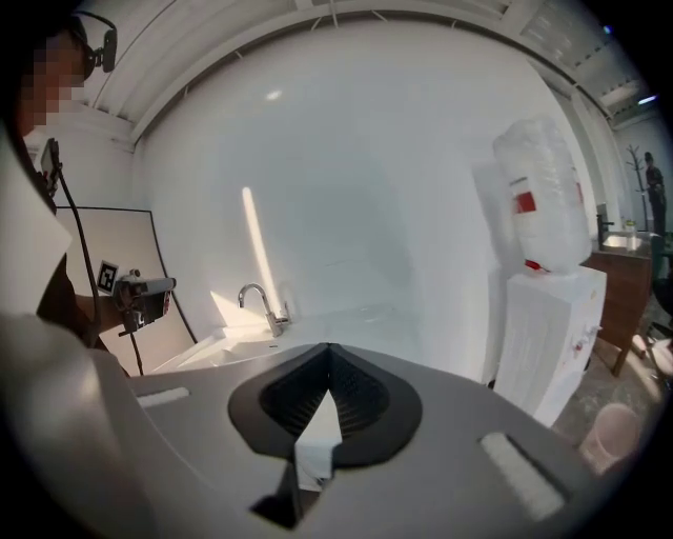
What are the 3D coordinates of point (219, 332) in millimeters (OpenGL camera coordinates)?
(-668, -390, -793)

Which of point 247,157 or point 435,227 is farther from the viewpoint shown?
point 247,157

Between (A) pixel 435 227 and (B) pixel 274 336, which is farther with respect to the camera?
(B) pixel 274 336

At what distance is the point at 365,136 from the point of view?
574 millimetres

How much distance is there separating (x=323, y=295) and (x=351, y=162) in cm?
58.4

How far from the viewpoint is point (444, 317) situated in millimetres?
621

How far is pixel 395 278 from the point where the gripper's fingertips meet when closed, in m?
0.595

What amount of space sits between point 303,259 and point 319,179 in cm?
35.2

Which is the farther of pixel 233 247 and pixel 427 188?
pixel 233 247

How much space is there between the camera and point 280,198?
2.176ft

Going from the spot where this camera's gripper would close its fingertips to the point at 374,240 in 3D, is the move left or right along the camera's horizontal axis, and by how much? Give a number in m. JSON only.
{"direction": "right", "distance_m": 0.182}

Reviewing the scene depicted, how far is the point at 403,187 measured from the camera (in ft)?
1.915

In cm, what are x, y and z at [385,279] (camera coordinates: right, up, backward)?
(22.3, -5.4, -64.2)

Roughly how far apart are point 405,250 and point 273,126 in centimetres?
86.6

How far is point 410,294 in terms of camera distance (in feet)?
2.078

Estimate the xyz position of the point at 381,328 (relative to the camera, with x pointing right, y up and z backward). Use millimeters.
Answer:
(200, -253, -606)

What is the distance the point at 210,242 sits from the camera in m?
0.749

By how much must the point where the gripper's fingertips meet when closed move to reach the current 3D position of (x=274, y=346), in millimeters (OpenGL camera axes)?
(-235, -289, -509)

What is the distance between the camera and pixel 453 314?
2.011 ft

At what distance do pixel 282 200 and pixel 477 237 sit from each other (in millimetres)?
892

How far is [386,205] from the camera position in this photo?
604 mm

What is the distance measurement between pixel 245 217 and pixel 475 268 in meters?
1.102

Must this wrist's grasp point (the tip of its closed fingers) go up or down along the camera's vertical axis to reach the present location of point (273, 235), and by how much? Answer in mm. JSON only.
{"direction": "up", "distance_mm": 194}

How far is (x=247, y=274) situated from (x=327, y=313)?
17.07 inches

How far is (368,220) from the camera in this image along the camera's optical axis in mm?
622
